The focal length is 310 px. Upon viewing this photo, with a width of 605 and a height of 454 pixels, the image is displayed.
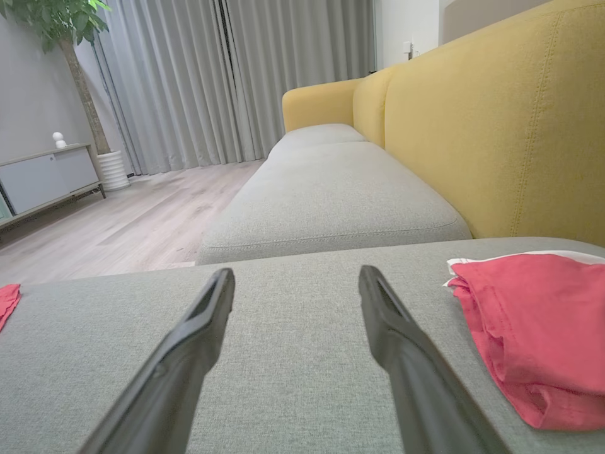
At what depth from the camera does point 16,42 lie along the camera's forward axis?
2.404 meters

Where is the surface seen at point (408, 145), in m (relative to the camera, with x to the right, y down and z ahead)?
(0.357, -0.271, 1.084)

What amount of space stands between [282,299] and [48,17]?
11.257 feet

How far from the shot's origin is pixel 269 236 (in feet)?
1.993

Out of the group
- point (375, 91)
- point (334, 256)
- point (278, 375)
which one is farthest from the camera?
point (375, 91)

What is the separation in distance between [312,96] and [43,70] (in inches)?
92.44

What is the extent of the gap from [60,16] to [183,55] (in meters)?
1.092

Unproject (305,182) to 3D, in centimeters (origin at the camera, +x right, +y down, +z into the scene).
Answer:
(0.9, -11.5, 82.3)

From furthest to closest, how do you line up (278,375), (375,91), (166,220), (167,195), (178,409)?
(167,195), (166,220), (375,91), (278,375), (178,409)

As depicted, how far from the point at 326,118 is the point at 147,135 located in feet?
7.226

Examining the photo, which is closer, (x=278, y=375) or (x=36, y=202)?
(x=278, y=375)

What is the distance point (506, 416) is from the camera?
182mm

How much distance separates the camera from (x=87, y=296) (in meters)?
0.394

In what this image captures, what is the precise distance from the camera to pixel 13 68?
7.735 feet

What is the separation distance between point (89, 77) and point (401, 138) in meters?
3.408

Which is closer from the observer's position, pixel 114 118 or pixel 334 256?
pixel 334 256

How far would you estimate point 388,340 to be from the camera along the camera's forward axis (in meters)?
0.080

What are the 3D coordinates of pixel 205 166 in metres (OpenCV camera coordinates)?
(-1.140, -0.700, 3.668)

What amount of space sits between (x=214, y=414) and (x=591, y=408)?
22.9 centimetres

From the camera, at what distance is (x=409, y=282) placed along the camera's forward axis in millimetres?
333

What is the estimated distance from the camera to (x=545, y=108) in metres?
0.464

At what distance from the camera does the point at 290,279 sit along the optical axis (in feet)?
1.197

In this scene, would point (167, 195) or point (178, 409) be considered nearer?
point (178, 409)
